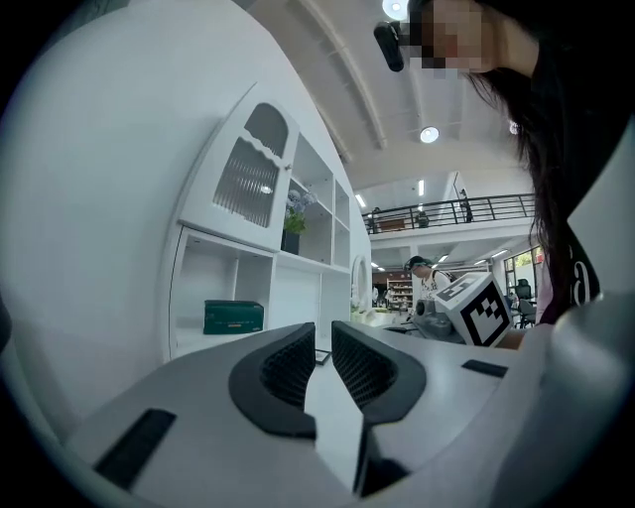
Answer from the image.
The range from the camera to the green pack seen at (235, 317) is 0.35 m.
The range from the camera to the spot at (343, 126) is 4.15 m.
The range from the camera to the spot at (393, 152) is 4.67 m.
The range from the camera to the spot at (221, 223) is 0.32 m.
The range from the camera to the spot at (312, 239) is 0.90 m.
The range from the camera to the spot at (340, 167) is 1.87 m.
